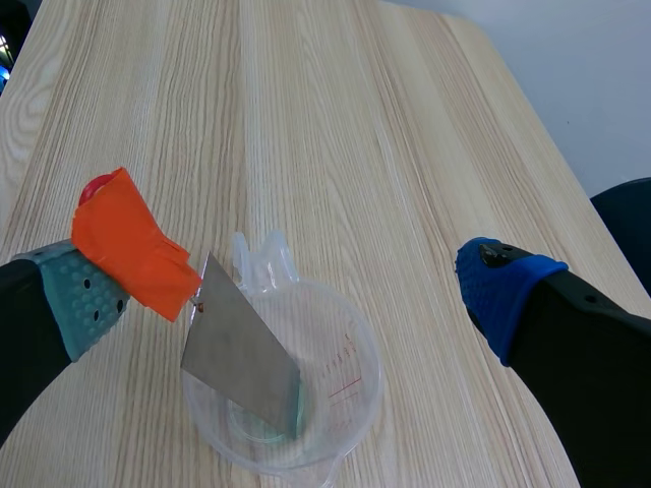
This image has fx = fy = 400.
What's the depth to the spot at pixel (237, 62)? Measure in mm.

about 433 mm

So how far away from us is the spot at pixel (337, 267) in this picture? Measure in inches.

about 13 in

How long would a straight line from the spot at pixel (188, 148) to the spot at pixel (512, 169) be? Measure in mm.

about 345 mm

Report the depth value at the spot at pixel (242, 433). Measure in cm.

about 24 cm

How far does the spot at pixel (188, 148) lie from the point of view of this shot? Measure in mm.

about 348 mm

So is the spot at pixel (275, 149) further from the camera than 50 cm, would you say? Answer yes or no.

no

